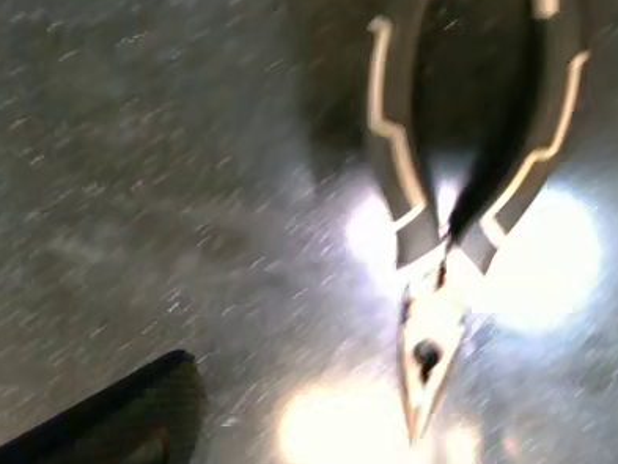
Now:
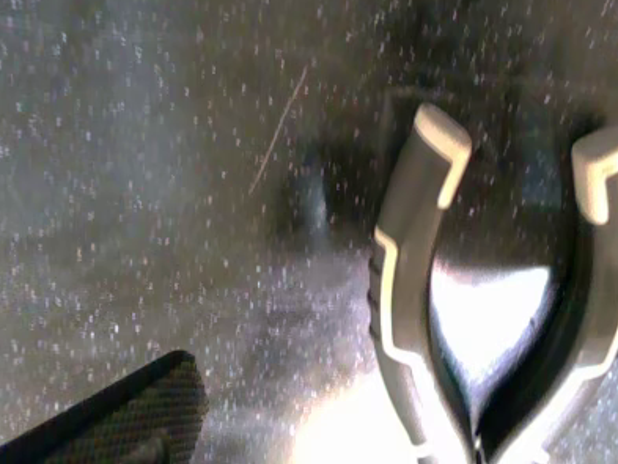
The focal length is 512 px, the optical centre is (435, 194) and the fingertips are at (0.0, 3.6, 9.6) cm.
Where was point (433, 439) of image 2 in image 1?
[410, 209]
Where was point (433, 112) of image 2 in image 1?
out of view
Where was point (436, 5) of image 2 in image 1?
out of view
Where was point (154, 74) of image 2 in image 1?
out of view
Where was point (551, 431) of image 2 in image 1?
[505, 207]
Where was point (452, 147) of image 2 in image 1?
out of view
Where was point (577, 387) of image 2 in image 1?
[528, 169]
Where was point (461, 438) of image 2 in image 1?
[431, 220]
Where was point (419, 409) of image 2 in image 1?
[398, 182]
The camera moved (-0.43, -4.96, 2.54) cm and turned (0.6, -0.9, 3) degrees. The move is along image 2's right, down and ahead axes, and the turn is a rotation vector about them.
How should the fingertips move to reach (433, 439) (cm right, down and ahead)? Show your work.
Match in image 1: (410, 209)
Lens distortion: small
Without the rotation = (410, 209) rotated by (-0.6, 0.9, -3) degrees = (419, 215)
Shift in y = 215 - 439 = -224 px
Pixels from centre = 215 - 194 = 21 px
Depth = (focal length · move down - pixels from centre · move ahead) / shift = (512 · (-4.96) - 21 · 2.54) / (-224) = (-2539.52 - 53.34) / (-224) = -2592.86 / (-224) = 11.6 cm
Right of the camera = (x - centre x) · depth / focal length = (433 - 435) · 11.6 / 512 = 0.0 cm
Down from the camera = (y - centre y) · depth / focal length = (439 - 194) · 11.6 / 512 = 5.6 cm
Offset = (right, down, depth) - fingertips = (0.0, 5.6, 11.6) - (0.0, 3.6, 9.6) = (0.0, 2.0, 2.0) cm
Between the fingers? no
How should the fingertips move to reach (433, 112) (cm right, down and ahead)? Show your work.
Match in image 1: out of view, so can't triangulate
Depth ≈ 9.7 cm
Right of the camera = (x - centre x) · depth / focal length = (433 - 435) · 9.7 / 512 = 0.0 cm
Down from the camera = (y - centre y) · depth / focal length = (112 - 194) · 9.7 / 512 = -1.6 cm
Offset = (right, down, depth) - fingertips = (0.0, -1.6, 9.7) - (0.0, 3.6, 9.6) = (0.0, -5.2, 0.1) cm
Between the fingers? no
